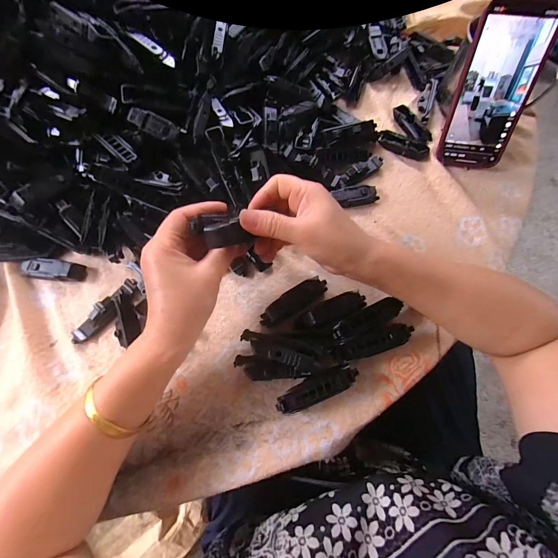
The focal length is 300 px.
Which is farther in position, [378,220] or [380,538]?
[378,220]

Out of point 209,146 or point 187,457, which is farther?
point 209,146

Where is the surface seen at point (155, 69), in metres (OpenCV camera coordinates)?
(-0.131, -0.223, 0.316)

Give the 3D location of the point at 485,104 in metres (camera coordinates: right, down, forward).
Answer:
(0.230, -0.194, 0.314)

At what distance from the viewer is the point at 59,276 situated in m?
0.33

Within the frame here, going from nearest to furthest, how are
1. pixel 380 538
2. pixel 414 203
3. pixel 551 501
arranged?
pixel 551 501 → pixel 380 538 → pixel 414 203

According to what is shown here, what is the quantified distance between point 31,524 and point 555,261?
1.30 metres

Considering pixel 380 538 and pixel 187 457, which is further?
pixel 187 457

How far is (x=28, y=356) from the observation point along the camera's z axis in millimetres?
311

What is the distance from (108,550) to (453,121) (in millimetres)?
1132

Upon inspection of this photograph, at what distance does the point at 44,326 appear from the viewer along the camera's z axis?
324 millimetres

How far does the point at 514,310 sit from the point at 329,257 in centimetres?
18.2

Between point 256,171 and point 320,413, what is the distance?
26.4 centimetres

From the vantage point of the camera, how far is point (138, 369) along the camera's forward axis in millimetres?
229

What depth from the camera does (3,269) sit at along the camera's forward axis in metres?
0.34

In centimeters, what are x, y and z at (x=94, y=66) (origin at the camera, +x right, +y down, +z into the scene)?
(-18.9, -22.0, 31.0)

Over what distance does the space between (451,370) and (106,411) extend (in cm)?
39.5

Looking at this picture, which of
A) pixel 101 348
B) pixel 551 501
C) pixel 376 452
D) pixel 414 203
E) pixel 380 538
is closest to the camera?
pixel 551 501

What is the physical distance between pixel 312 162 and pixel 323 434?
11.26 inches

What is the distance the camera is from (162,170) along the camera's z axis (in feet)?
1.09

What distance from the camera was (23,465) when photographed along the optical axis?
0.23 metres

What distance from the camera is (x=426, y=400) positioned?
0.40 meters

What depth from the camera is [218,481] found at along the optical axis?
0.28 metres
